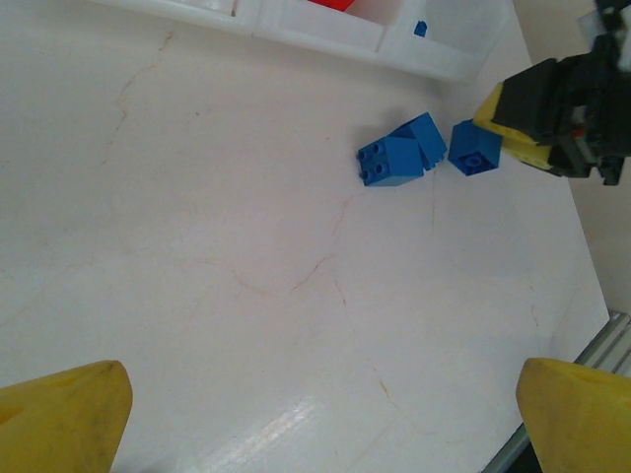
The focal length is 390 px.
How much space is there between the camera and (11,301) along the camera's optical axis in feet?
0.589

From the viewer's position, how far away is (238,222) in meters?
0.251

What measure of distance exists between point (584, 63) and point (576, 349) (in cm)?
37.1

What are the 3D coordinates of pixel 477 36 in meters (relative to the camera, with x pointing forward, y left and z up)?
(0.366, -0.154, 0.190)

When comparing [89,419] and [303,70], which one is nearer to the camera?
[89,419]

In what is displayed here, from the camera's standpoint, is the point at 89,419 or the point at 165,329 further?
the point at 165,329

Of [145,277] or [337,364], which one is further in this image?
[337,364]

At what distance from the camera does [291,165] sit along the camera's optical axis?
282 millimetres

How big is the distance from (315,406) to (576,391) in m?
0.211

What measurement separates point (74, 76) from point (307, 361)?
0.722 ft

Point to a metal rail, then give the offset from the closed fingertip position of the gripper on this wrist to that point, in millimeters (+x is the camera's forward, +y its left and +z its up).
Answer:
(601,345), offset (426, -386, -114)

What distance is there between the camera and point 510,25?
52.7cm

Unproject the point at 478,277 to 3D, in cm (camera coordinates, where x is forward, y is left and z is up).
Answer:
(38.8, -16.3, -4.2)

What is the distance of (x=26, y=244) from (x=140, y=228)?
5.3cm

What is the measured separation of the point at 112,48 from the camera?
22.4 centimetres

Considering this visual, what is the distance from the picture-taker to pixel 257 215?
0.260 meters

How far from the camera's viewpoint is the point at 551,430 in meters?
0.081

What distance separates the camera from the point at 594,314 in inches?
20.61
